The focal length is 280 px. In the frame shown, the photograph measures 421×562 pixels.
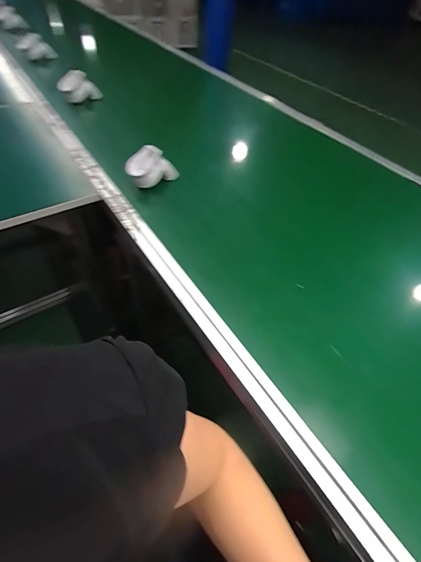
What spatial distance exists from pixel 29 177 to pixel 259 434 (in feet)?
3.431

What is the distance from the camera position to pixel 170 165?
702mm

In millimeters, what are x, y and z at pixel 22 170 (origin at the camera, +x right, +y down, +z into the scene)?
(-517, -305, 764)

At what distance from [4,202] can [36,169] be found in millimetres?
183

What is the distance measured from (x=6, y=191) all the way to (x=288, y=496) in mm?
1212

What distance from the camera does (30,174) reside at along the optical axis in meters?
0.774

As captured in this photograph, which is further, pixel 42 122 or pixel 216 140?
pixel 216 140

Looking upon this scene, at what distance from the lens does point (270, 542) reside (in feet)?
0.924

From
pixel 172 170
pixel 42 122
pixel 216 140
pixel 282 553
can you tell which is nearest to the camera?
pixel 282 553

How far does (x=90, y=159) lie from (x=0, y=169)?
277 mm

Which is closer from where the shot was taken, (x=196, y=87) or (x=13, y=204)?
(x=13, y=204)

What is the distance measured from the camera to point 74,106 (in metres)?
1.013

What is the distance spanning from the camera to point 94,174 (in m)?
0.735

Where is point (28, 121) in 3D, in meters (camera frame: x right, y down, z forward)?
(-0.568, -0.498, 0.865)

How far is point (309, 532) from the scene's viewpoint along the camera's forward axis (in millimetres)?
726

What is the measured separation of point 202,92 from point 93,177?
82.9cm

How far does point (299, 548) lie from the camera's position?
0.283m

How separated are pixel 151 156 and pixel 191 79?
2.417 feet

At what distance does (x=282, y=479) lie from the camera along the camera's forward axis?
2.704ft

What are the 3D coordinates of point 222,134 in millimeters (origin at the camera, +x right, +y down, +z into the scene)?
(73, -861, 1630)

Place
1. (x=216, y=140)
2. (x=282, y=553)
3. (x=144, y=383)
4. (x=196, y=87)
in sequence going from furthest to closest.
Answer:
1. (x=216, y=140)
2. (x=196, y=87)
3. (x=282, y=553)
4. (x=144, y=383)

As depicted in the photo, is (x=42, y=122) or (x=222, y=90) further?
(x=222, y=90)

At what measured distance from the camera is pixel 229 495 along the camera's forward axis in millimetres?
296
